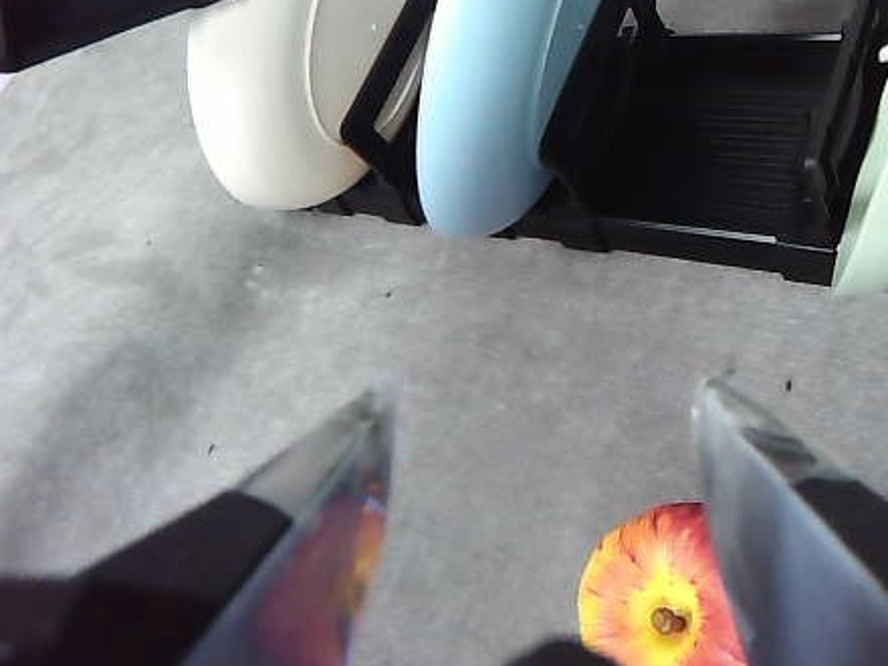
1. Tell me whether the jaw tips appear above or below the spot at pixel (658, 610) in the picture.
above
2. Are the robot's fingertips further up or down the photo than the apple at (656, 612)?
up
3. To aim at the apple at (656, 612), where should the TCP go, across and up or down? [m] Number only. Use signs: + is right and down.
0.032, 0.129
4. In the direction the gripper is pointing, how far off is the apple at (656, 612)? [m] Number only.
0.094
